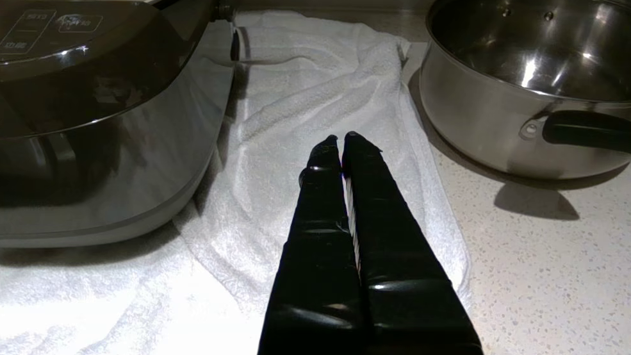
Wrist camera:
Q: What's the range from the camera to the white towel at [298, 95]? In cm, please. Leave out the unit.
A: 49.1
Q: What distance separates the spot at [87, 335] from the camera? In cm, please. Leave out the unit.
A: 30.5
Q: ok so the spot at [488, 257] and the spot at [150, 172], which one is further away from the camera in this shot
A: spot at [488, 257]
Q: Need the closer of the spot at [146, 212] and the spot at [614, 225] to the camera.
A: spot at [146, 212]
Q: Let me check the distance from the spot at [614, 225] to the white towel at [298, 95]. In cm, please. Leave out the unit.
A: 34.9
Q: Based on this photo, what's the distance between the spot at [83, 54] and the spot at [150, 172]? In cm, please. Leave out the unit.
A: 9.0
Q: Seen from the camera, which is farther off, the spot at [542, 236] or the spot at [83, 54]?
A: spot at [542, 236]
